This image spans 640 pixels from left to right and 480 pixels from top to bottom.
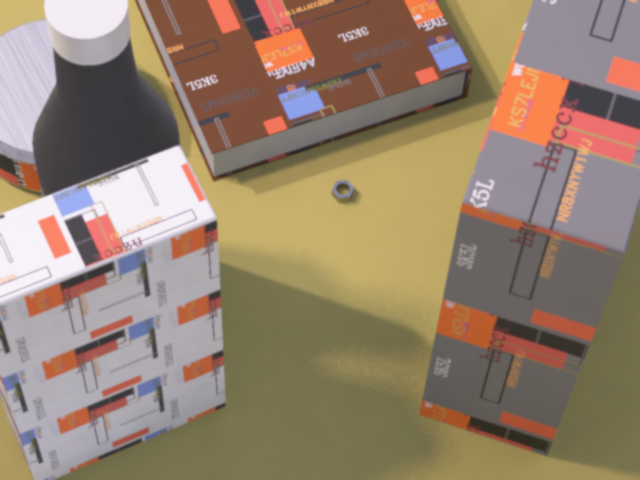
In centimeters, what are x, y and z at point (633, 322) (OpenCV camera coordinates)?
(15.0, 3.9, 84.6)

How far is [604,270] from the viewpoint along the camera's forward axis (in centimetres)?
65.2

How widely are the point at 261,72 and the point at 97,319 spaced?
228mm

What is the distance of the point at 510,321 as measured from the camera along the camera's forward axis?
711mm

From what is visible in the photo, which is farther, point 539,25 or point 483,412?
point 483,412

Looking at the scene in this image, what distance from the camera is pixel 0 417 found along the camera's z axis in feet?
2.67

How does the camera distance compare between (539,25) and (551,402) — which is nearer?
(539,25)

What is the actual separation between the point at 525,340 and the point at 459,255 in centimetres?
6.2

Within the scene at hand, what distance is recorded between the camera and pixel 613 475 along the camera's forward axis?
0.81 metres

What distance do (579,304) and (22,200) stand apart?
1.024 feet

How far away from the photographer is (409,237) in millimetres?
864

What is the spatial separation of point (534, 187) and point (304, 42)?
0.868ft

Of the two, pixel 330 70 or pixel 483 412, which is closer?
pixel 483 412

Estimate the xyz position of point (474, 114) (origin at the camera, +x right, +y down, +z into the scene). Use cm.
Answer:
(7.8, -6.4, 89.9)

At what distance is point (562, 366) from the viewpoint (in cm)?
72.9

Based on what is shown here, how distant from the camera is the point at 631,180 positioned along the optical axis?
2.131 feet

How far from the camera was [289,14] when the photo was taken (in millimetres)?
892
